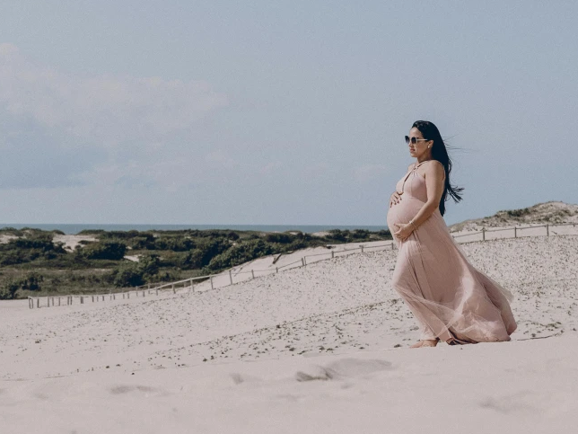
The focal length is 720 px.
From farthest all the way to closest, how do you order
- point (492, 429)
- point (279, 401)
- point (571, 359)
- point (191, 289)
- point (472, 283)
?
point (191, 289) → point (472, 283) → point (571, 359) → point (279, 401) → point (492, 429)

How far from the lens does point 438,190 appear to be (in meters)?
8.12

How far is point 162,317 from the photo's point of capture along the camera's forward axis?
2460 cm

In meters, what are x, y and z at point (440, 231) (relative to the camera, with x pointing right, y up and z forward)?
(1.70, -0.16, 8.10)

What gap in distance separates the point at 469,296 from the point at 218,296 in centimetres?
2196

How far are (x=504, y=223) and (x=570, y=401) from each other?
1832 inches

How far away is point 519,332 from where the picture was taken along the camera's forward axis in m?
11.1

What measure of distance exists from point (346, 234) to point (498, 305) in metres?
66.6

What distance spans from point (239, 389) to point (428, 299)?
3.27 m

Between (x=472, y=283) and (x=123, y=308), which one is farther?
(x=123, y=308)

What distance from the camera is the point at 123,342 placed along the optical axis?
63.2 ft

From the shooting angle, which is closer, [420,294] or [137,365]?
[420,294]

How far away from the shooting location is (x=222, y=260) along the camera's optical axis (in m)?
54.0

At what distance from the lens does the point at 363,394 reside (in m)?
5.10

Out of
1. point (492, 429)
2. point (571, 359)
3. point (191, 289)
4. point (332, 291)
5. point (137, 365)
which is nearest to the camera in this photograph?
point (492, 429)

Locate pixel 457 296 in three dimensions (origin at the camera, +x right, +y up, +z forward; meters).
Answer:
(1.87, -0.89, 7.99)

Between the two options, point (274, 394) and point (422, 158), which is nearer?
point (274, 394)

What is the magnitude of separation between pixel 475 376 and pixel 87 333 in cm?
1868

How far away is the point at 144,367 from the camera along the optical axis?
12.5 m

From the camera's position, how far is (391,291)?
25739mm

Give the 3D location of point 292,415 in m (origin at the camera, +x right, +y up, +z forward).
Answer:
(0.02, -1.23, 4.48)

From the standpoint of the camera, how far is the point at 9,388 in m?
5.87

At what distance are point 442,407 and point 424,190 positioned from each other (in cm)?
408
